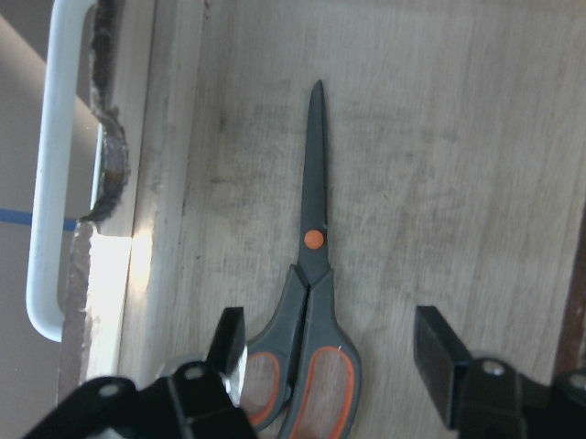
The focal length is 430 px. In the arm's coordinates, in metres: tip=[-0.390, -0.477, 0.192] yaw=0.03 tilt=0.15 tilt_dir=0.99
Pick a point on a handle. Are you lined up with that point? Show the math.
Handle: at (41, 270)
Where the gripper would land: (315, 284)
Offset right in the image ≈ -0.126 m
Offset up in the image ≈ 0.014 m
Image right, in the arm's axes = (cos(yaw), sin(yaw)) = (cos(0.03), sin(0.03)) = (1.000, 0.030)
Image up, in the arm's axes = (-sin(yaw), cos(yaw)) = (-0.030, 1.000)
Move = offset right × image right + offset up × image up = -0.126 × (1.000, 0.030) + 0.014 × (-0.030, 1.000) = (-0.126, 0.010) m
Target = tip + move = (-0.390, -0.477) + (-0.126, 0.010) = (-0.516, -0.467) m
Distance to move = √((-0.126)² + 0.010²) = 0.126 m
Lined up (within 0.02 m)? 0.126 ≥ 0.02, so no
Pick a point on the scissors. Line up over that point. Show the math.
Scissors: at (302, 331)
Where the gripper would land: (315, 284)
Offset right in the image ≈ -0.007 m
Offset up in the image ≈ -0.025 m
Image right, in the arm's axes = (cos(yaw), sin(yaw)) = (cos(0.03), sin(0.03)) = (1.000, 0.030)
Image up, in the arm's axes = (-sin(yaw), cos(yaw)) = (-0.030, 1.000)
Move = offset right × image right + offset up × image up = -0.007 × (1.000, 0.030) + (-0.025) × (-0.030, 1.000) = (-0.006, -0.025) m
Target = tip + move = (-0.390, -0.477) + (-0.006, -0.025) = (-0.396, -0.502) m
Distance to move = √((-0.006)² + (-0.025)²) = 0.026 m
Lined up before the move (within 0.02 m)? 0.026 ≥ 0.02, so no
